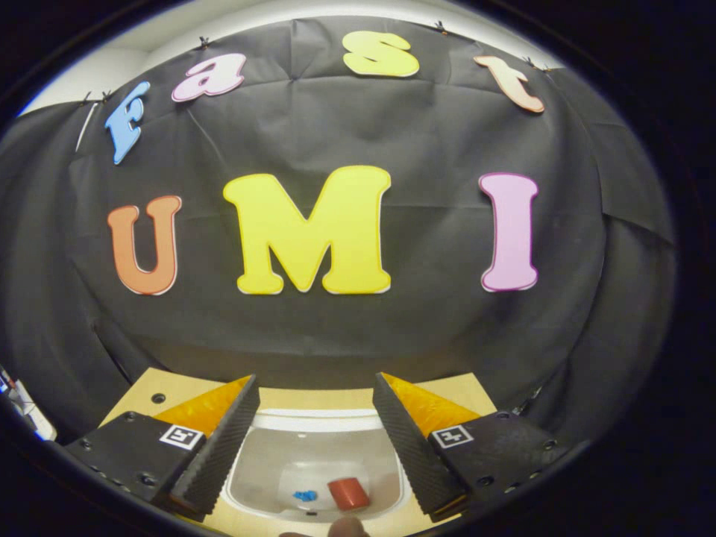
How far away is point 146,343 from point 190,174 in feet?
1.97

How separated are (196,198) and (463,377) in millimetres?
888

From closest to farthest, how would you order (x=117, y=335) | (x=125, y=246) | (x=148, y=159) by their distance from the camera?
1. (x=148, y=159)
2. (x=125, y=246)
3. (x=117, y=335)

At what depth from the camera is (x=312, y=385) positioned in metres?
0.57

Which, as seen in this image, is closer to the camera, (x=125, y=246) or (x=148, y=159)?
(x=148, y=159)

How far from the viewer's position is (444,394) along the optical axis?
1.860 feet

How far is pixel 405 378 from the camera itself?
0.58 m

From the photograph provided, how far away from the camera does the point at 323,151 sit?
43.4 cm

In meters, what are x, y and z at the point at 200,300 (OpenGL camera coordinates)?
(-0.375, -0.080, -0.494)

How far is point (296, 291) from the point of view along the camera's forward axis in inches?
19.60

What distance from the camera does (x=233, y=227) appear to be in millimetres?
461

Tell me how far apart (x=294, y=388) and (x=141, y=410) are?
0.50 m

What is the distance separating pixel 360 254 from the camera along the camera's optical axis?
47.9 cm

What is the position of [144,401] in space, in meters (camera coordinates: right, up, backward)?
(-0.625, -0.449, -0.405)

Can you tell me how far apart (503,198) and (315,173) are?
39.4 cm

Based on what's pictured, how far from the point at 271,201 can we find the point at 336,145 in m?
0.18

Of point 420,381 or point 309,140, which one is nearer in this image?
point 309,140

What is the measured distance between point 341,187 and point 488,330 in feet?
1.67

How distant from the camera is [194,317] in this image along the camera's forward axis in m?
0.50

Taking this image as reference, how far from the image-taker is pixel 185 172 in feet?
1.40

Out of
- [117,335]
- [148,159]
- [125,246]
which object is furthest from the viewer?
[117,335]

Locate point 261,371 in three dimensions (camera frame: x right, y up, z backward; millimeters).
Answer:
(-244, -303, -550)

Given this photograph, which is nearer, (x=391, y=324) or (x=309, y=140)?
(x=309, y=140)
